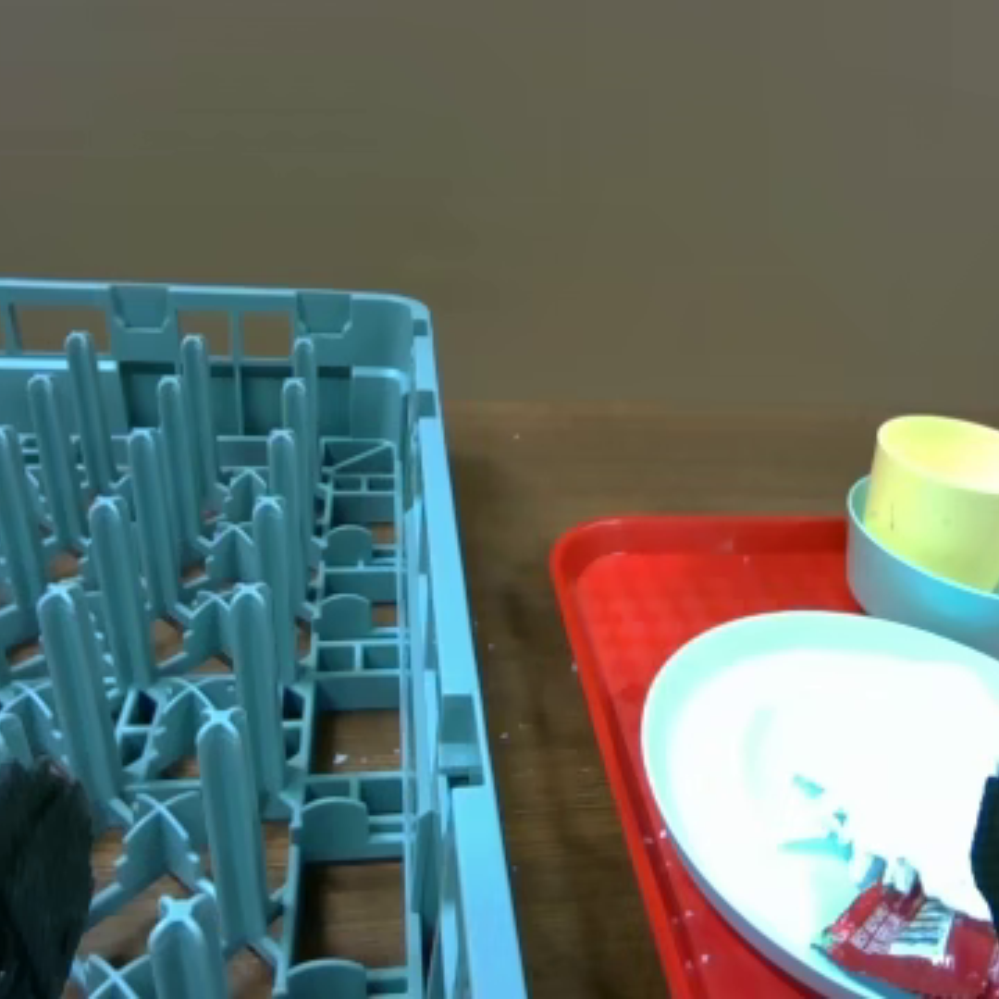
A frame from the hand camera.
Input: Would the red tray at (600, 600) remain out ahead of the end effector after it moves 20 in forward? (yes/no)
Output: No
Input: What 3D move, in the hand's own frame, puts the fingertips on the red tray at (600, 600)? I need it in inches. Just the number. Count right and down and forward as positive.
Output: [+1.2, +6.3, +11.6]
